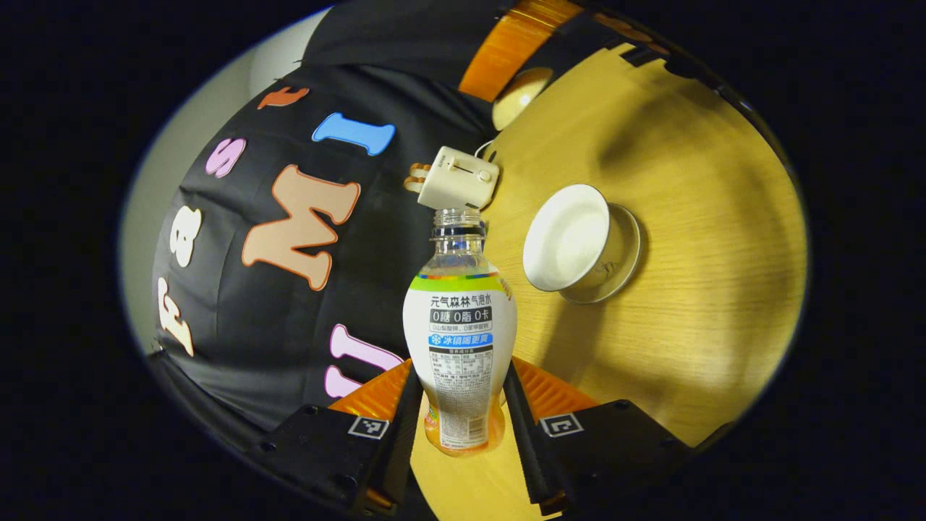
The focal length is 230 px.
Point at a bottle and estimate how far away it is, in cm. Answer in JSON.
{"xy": [458, 310], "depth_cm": 9.2}
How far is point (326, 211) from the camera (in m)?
0.590
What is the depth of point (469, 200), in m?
0.475
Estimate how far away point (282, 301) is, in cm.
51.8
